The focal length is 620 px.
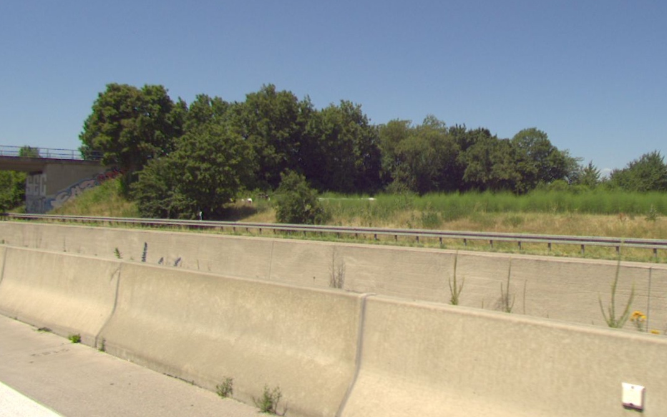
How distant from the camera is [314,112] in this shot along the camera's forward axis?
73.9 meters

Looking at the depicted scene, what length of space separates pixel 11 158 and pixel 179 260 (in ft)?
220

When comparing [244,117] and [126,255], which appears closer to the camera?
[126,255]

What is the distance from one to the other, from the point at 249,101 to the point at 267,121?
15.4 feet

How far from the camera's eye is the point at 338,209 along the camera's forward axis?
4729 centimetres

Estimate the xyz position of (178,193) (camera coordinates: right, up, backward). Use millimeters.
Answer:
(-12877, 1271, -54019)

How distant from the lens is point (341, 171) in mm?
76385

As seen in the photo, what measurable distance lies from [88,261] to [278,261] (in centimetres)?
576

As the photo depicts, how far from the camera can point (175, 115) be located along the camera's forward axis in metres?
68.1

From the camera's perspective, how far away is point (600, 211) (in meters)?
34.0

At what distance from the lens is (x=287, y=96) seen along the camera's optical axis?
73524 millimetres

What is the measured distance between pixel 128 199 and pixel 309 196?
2991 centimetres

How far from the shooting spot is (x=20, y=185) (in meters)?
84.4

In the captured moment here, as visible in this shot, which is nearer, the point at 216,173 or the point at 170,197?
the point at 216,173

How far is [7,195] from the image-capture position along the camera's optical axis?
273 feet

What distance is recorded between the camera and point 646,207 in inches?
1255

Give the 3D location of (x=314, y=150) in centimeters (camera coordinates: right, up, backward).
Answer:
(-212, 675, -7461)

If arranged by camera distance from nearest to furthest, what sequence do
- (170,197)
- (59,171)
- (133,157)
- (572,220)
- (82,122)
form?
1. (572,220)
2. (170,197)
3. (133,157)
4. (59,171)
5. (82,122)

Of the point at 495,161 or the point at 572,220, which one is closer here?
the point at 572,220

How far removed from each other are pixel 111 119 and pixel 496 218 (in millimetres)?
47035

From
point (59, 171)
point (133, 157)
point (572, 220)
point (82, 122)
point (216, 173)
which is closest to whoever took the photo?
point (572, 220)

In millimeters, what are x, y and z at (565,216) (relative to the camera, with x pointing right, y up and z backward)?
(12850, -457, -33357)

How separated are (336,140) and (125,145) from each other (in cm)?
2314
